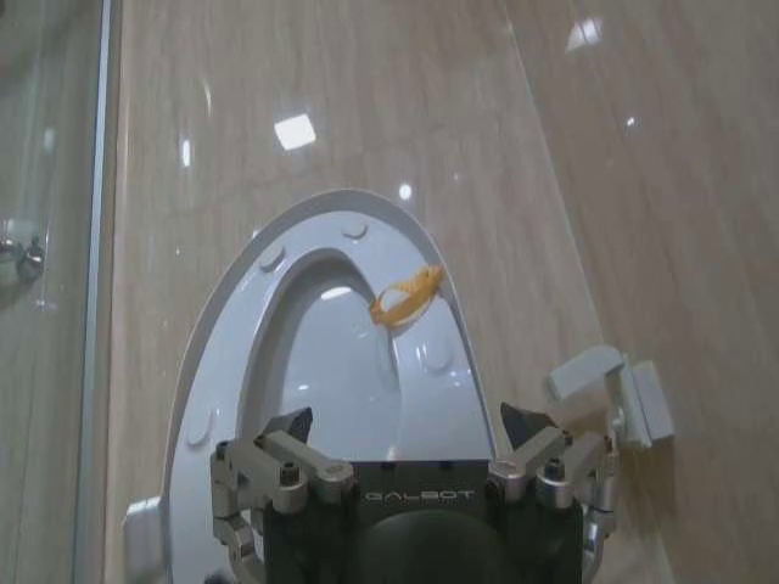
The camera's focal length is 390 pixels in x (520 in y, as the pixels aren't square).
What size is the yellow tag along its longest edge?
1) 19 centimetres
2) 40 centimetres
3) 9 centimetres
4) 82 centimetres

3

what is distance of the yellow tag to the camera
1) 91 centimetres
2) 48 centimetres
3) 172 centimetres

2

